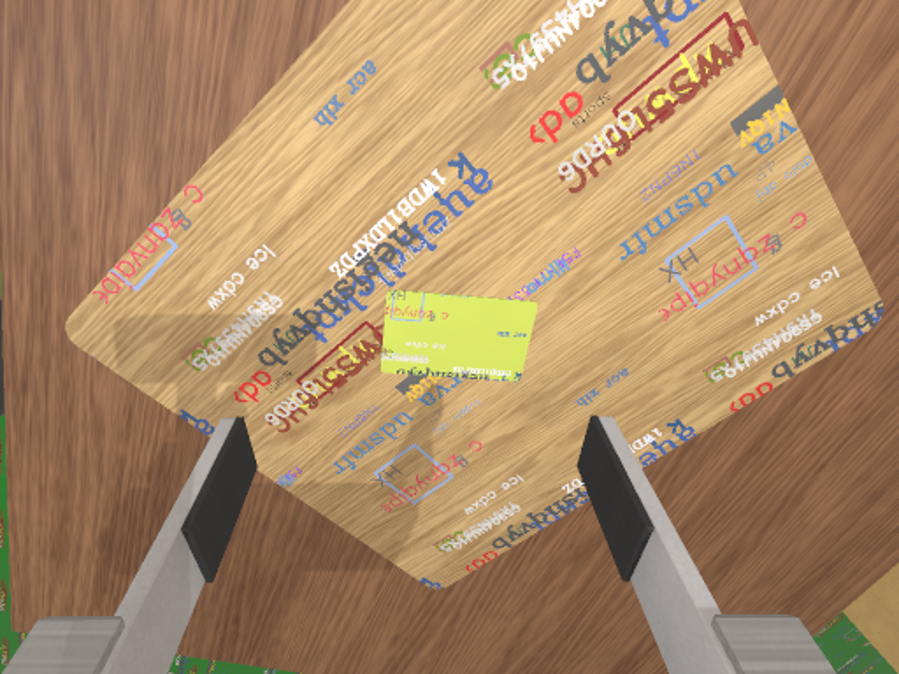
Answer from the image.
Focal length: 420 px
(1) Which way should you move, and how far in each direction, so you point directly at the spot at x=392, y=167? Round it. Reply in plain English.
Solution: 1 cm to the left and 5 cm up.
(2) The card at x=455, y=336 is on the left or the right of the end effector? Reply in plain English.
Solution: Right!
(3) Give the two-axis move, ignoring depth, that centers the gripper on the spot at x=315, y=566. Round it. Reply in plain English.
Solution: Approximately 8 cm to the left and 24 cm down.
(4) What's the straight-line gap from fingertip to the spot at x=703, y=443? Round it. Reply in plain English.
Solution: Close to 26 cm.
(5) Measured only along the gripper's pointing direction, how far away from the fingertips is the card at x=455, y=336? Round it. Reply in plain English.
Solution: 11 cm more.
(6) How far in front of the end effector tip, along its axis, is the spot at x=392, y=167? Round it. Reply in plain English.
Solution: 12 cm along the approach axis.
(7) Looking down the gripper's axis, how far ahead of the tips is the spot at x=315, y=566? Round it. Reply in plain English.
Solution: Close to 9 cm.
